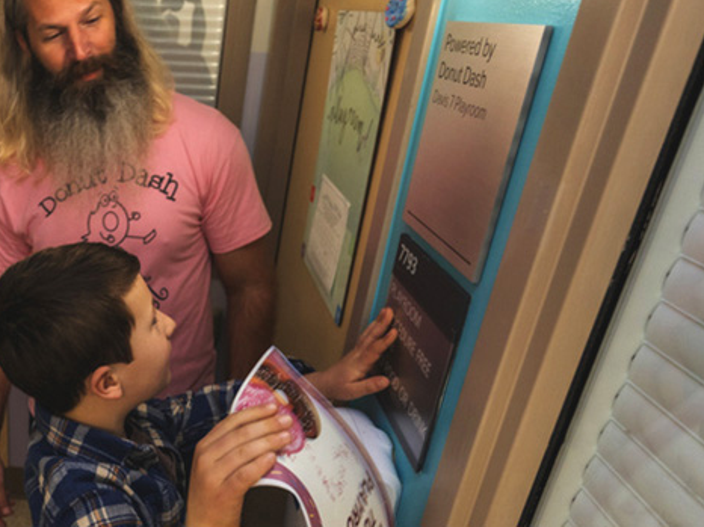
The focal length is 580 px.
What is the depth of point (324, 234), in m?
1.397
